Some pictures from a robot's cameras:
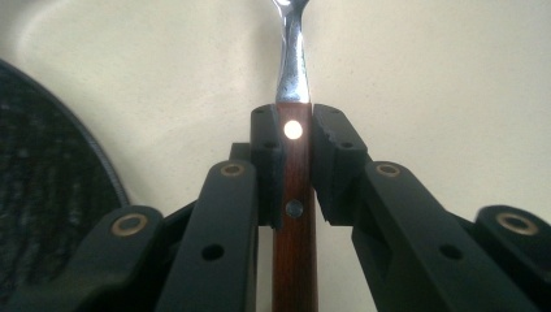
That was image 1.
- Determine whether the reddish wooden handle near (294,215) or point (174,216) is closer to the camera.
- Point (174,216).
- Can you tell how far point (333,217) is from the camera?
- 88 mm.
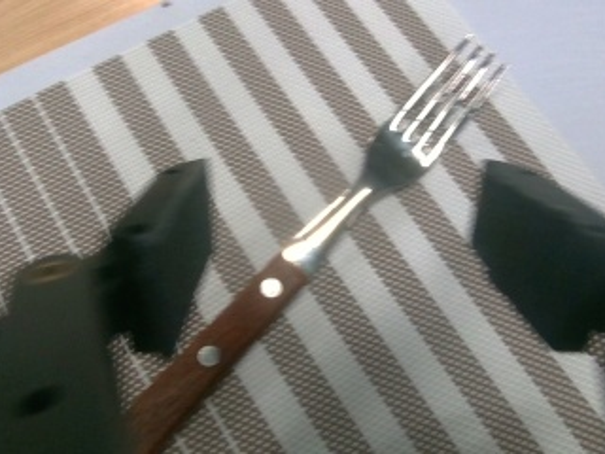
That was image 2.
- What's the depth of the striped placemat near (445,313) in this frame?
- 137 mm.
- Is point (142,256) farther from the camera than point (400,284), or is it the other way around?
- Point (400,284).
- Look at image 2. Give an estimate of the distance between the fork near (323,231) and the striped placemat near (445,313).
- 49 mm.
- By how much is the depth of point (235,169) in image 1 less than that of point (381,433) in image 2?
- 44 mm.
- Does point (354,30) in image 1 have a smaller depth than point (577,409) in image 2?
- Nope.
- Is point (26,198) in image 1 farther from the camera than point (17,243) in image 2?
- Nope.
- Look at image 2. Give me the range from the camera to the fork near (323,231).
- 140 mm.
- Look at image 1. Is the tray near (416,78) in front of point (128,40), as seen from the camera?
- Nope.
